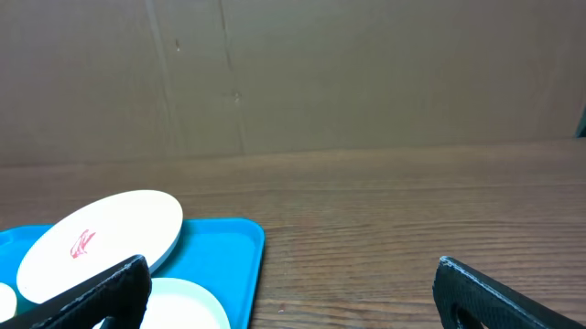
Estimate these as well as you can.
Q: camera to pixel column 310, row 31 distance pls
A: 21.0 inches
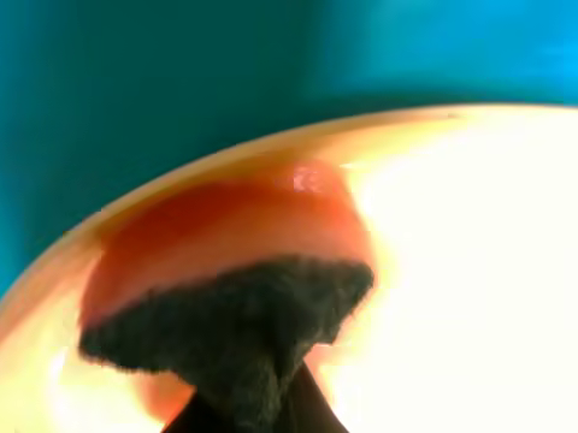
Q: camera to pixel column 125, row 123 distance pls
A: 3.2 inches
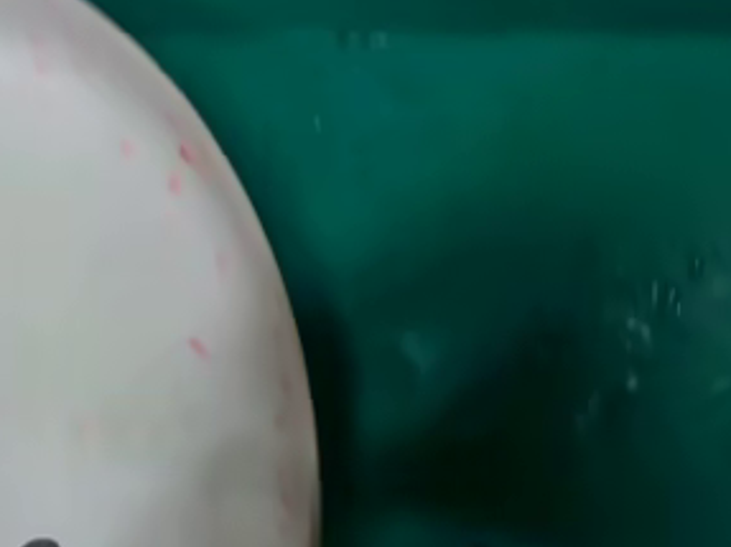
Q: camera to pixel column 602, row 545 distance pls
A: 4.9 inches
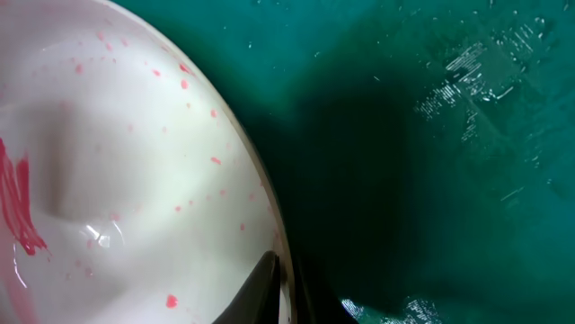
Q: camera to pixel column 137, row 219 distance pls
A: 4.5 inches
